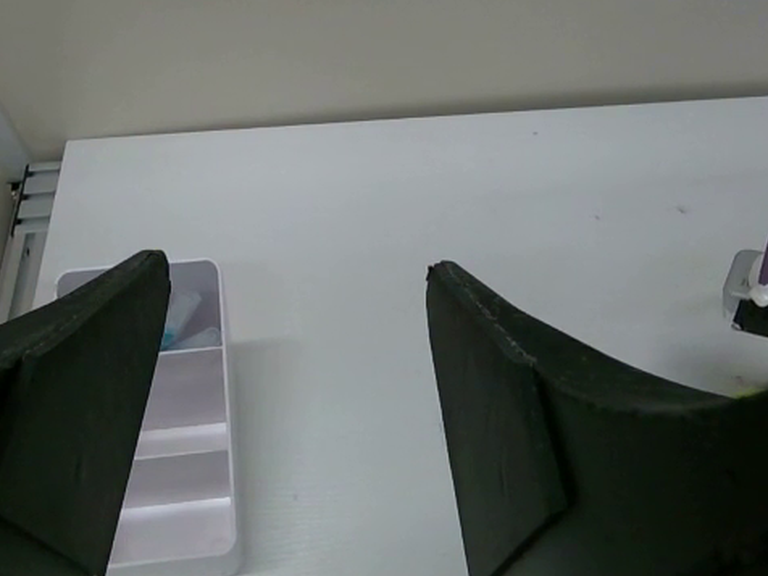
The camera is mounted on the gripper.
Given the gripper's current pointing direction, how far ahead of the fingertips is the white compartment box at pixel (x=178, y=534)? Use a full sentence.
The approach-axis offset between the TCP and the white compartment box at pixel (x=178, y=534) is 0.5 cm.
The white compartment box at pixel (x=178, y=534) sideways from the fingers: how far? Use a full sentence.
Seen from the wrist camera, the white compartment box at pixel (x=178, y=534) is offset from the fingertips by 8.2 cm to the left.
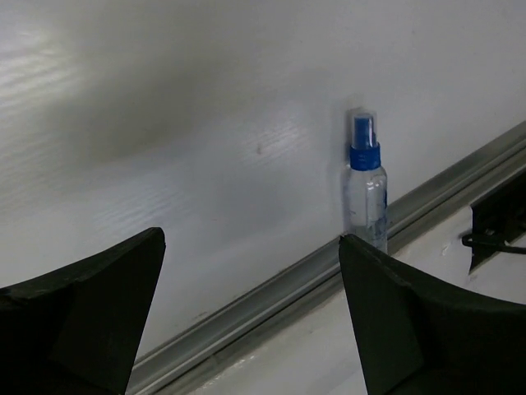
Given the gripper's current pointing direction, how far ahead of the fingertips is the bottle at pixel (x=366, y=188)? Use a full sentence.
The approach-axis offset between the TCP and the bottle at pixel (x=366, y=188) is 8.1 cm.
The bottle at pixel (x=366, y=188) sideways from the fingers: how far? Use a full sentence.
Seen from the wrist camera, the bottle at pixel (x=366, y=188) is offset from the fingertips by 8.4 cm to the right.
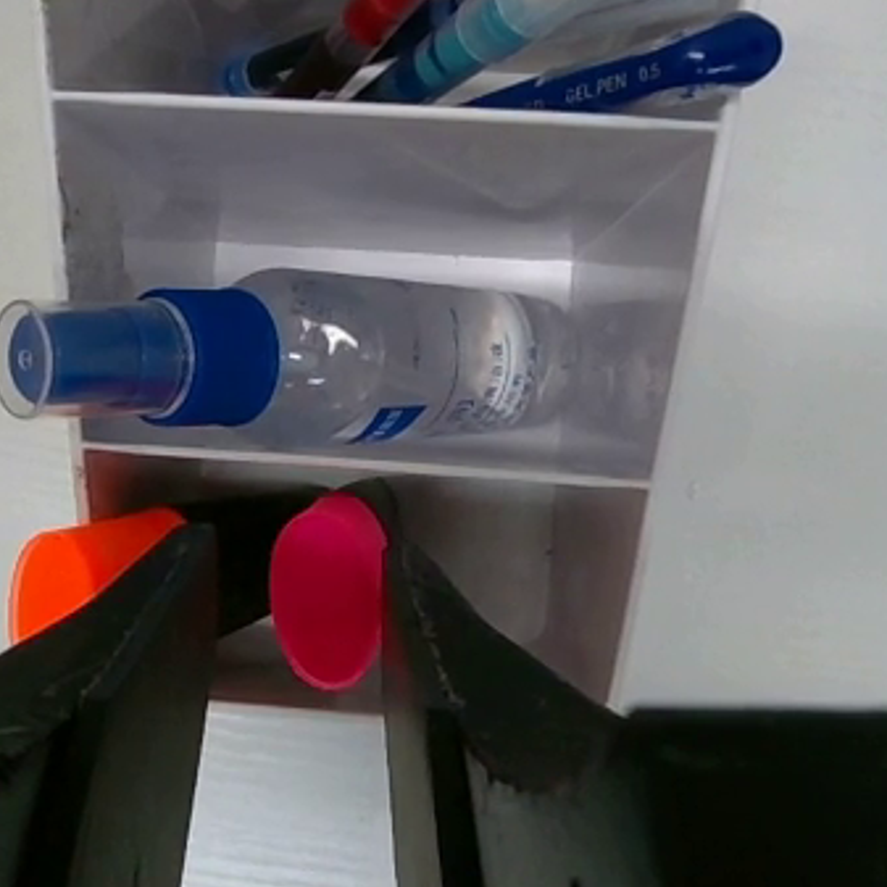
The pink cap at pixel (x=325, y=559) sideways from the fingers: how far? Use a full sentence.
Seen from the wrist camera, the pink cap at pixel (x=325, y=559) is offset from the fingertips by 0.5 cm to the right.
